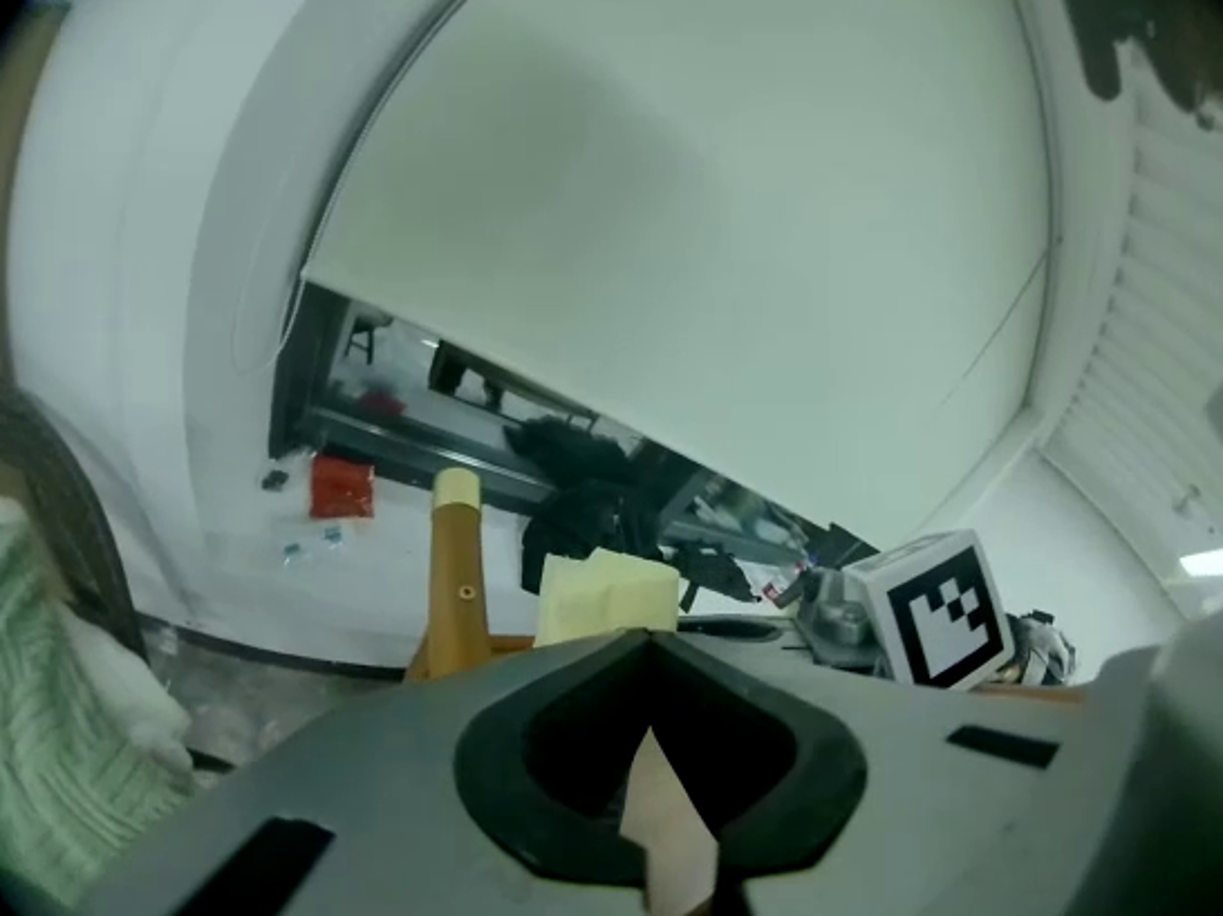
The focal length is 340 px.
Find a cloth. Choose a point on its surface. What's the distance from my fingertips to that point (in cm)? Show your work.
Where the fingertips would meet: pixel (663, 626), depth ≈ 11.0 cm
Cloth: pixel (605, 590), depth ≈ 17.7 cm
Ahead = object depth − fingertip depth = 17.7 − 11.0 = 6.7 cm
Right of the fingertips ≈ -2.7 cm
Down from the fingertips ≈ 1.2 cm
Distance = √(ahead² + right² + down²) = √(6.7² + (-2.7)² + 1.2²) = 7.3 cm
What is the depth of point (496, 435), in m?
0.97
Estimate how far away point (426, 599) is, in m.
0.50
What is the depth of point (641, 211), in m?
0.41
